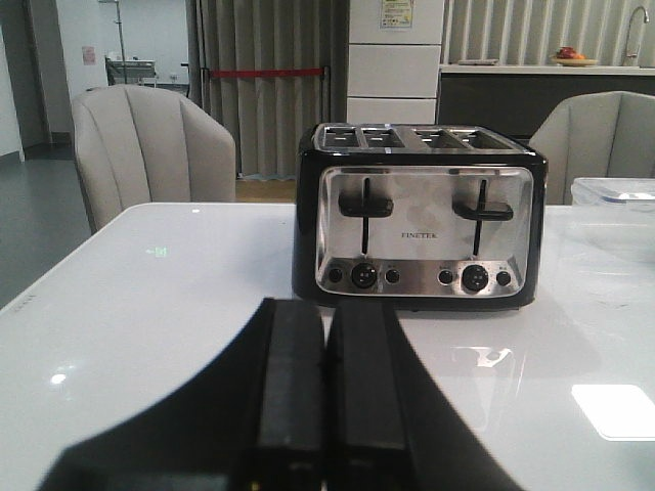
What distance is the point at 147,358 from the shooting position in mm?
459

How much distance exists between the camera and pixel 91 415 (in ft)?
1.270

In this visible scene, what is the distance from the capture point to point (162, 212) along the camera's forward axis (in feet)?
2.882

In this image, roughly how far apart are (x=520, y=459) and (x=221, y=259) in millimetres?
449

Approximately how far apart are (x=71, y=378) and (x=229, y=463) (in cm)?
43.5

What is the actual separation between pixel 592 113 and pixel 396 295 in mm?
1440

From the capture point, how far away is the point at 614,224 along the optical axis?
73.0 cm

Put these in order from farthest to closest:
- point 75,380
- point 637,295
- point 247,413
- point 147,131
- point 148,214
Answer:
point 147,131
point 148,214
point 637,295
point 75,380
point 247,413

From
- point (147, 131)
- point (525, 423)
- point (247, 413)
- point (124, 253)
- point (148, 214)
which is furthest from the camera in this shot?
point (147, 131)

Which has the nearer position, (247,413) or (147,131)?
(247,413)

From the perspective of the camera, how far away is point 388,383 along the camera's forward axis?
0.275 ft

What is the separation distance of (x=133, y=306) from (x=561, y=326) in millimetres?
457

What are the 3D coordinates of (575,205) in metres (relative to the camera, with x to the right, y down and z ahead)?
(0.393, -0.028, 0.804)

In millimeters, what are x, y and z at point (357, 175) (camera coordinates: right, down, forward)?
(29, -47, 493)

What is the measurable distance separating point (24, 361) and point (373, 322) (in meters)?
0.460

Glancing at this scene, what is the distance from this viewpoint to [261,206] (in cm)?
92.4

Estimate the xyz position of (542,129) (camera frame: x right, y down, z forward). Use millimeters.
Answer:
(702, -306, 1652)

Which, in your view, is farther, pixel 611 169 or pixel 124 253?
pixel 611 169

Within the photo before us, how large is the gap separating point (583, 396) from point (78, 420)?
1.311ft

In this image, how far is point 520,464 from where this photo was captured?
34.6 cm

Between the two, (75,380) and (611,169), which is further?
(611,169)

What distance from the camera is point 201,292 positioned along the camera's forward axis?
23.17 inches

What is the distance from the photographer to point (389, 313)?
0.110 m
